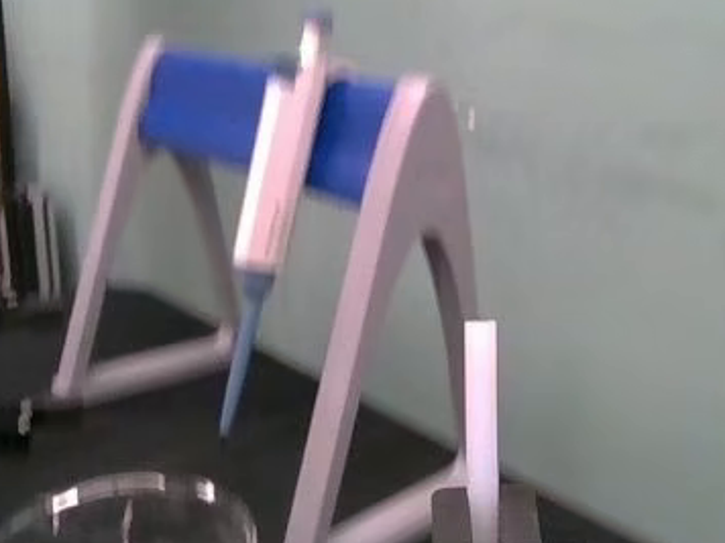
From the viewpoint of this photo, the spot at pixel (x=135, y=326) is 78.5 cm away.
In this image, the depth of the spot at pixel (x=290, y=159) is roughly 44.3 cm.
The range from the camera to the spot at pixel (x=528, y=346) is 85.7 cm.
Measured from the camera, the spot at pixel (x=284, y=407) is 63.7 cm away.
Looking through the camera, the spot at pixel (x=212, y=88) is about 54.4 cm away.
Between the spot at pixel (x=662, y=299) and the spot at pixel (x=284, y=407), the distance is 36.0 cm.
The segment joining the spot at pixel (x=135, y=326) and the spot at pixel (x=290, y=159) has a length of 40.1 cm.
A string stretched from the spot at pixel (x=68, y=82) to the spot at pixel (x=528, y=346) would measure 110.6 cm.
